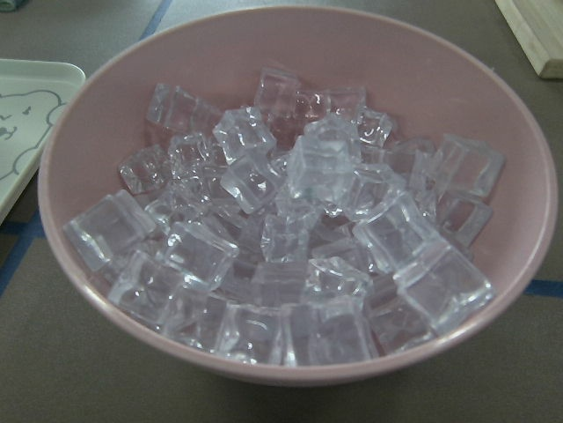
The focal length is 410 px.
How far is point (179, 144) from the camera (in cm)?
20.6
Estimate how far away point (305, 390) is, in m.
0.20
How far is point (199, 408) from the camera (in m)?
0.19
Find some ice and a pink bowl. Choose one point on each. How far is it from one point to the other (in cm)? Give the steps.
Ice: pixel (116, 222), depth ~ 15.2 cm
Pink bowl: pixel (419, 78), depth ~ 20.9 cm
Offset across the image ~ 15.0 cm
Depth offset = 20.9 - 15.2 = 5.7 cm
Straight-line distance = sqrt(offset across the image**2 + depth offset**2) = sqrt(15.0**2 + 5.7**2) = 16.0 cm
